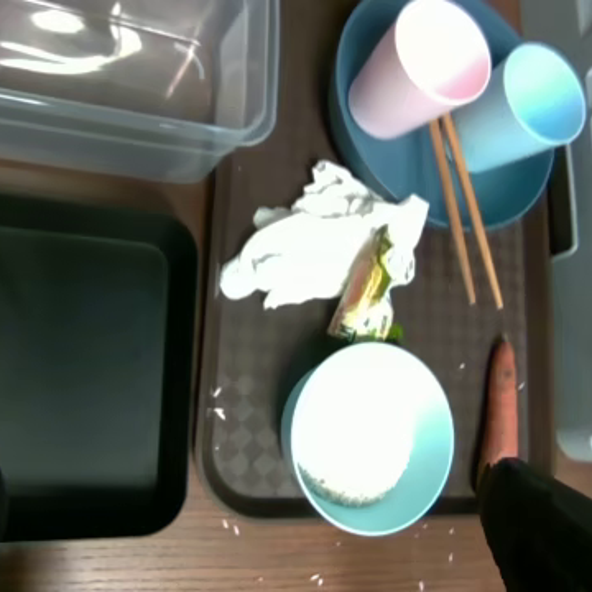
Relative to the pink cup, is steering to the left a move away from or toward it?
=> Away from
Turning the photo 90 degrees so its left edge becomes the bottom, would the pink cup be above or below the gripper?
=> Above
